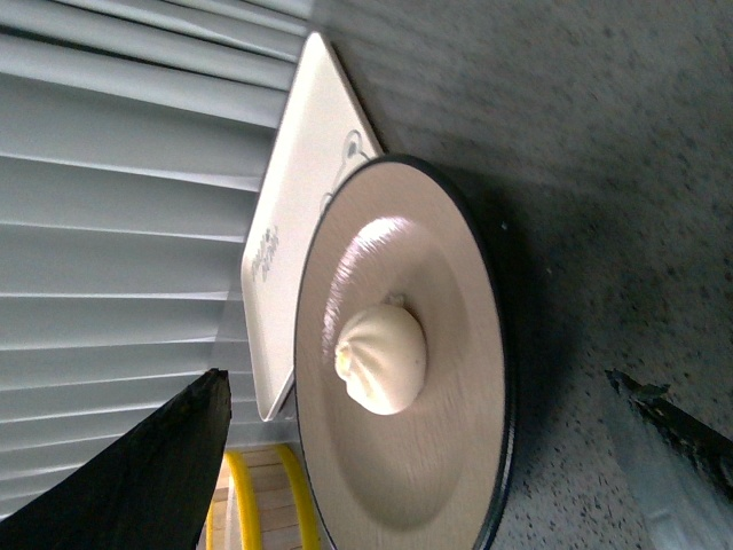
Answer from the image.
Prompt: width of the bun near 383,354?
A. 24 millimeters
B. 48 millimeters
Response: B. 48 millimeters

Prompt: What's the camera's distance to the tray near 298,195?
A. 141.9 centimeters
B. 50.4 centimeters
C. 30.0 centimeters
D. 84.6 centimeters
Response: B. 50.4 centimeters

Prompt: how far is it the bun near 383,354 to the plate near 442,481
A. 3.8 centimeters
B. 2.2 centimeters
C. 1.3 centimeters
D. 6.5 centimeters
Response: D. 6.5 centimeters

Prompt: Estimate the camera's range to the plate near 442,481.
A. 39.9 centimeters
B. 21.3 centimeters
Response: B. 21.3 centimeters

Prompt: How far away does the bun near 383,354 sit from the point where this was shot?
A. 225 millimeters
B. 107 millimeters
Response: A. 225 millimeters

